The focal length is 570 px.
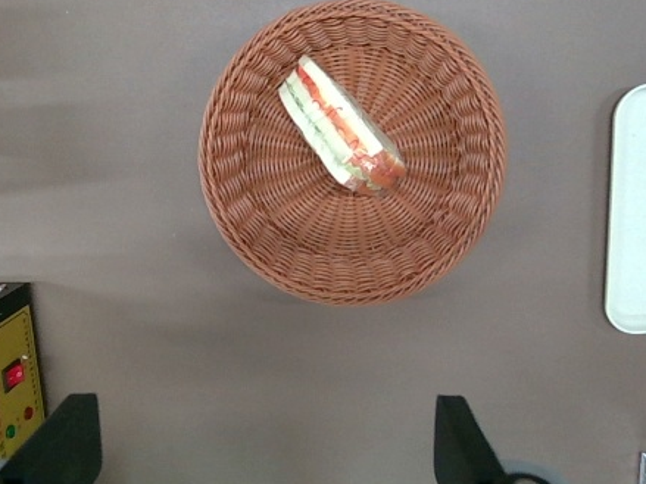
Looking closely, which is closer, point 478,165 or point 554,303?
point 478,165

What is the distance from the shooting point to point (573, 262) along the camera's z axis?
2.028 feet

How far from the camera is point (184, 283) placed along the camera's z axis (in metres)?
0.638

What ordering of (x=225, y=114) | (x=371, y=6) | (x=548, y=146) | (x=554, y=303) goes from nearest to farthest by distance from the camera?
(x=371, y=6), (x=225, y=114), (x=548, y=146), (x=554, y=303)

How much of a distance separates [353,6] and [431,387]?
0.419 meters

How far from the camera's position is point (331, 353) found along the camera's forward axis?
25.67 inches

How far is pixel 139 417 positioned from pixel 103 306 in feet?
0.463

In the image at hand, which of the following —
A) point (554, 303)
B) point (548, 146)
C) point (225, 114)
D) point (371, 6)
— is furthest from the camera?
point (554, 303)

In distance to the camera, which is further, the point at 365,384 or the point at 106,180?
the point at 365,384

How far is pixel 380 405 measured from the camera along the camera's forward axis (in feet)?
2.183

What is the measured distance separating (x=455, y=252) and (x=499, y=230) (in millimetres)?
79

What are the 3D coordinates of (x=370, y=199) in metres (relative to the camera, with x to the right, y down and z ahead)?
(0.049, -0.045, 0.595)

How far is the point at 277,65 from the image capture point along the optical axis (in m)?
0.558

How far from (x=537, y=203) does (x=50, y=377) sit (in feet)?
1.925

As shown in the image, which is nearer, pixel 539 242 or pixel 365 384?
pixel 539 242

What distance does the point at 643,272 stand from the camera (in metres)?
0.616

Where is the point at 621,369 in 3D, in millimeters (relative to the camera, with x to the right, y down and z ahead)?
(334, 143, 646)

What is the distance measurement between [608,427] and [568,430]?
45mm

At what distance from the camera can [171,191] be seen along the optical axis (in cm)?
61.3

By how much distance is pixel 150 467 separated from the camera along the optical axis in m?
0.695

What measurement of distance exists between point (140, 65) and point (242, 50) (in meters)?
0.130

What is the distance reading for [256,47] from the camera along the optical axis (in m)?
0.521

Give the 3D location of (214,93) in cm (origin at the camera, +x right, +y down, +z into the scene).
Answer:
(-10.3, -14.1, 53.3)
